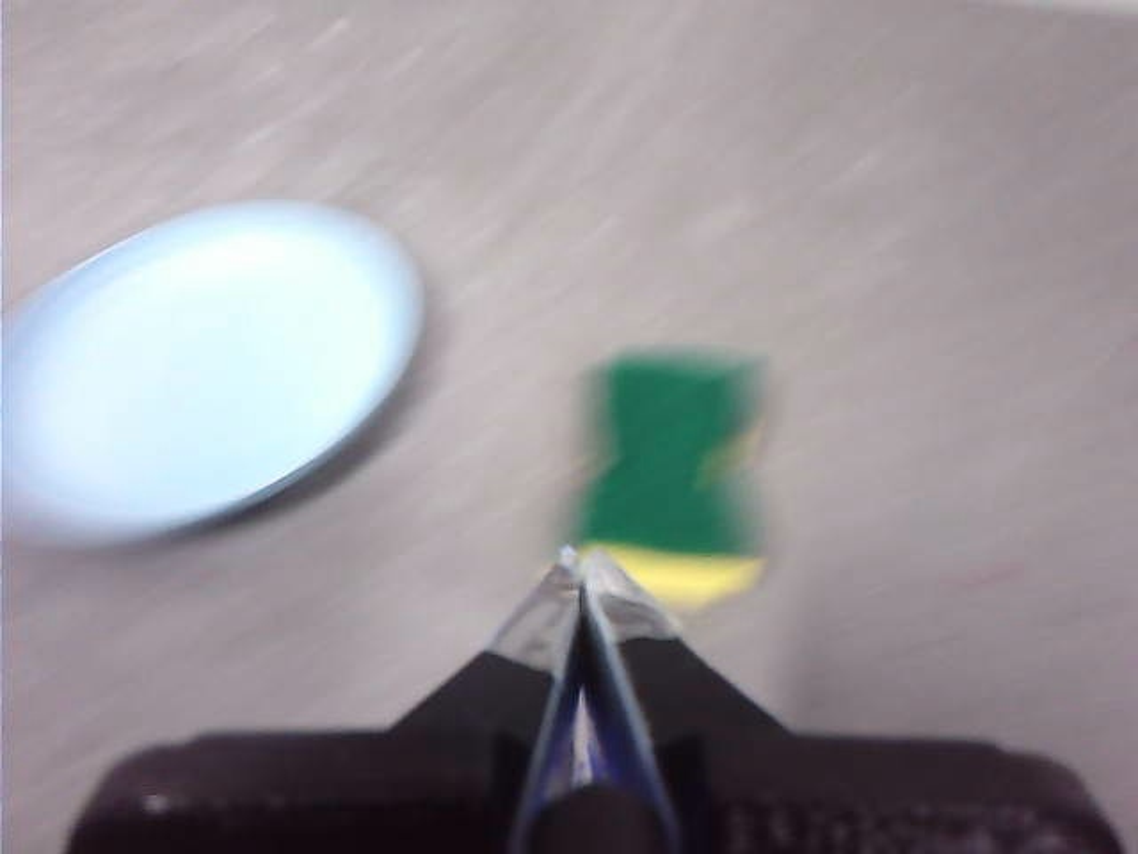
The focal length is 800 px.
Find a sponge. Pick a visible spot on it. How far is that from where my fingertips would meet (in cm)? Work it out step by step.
Where the fingertips would meet: pixel (582, 579), depth ≈ 13.4 cm
Sponge: pixel (665, 511), depth ≈ 30.6 cm
Forward = object depth - fingertip depth = 30.6 - 13.4 = 17.2 cm
Right of the fingertips ≈ 3.2 cm
Down from the fingertips ≈ 0.7 cm
Straight-line distance = sqrt(forward^2 + right^2 + down^2) = sqrt(17.2^2 + 3.2^2 + 0.7^2) = 17.5 cm
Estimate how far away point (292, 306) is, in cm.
42.5
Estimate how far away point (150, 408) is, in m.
0.386
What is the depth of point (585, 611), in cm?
11.0
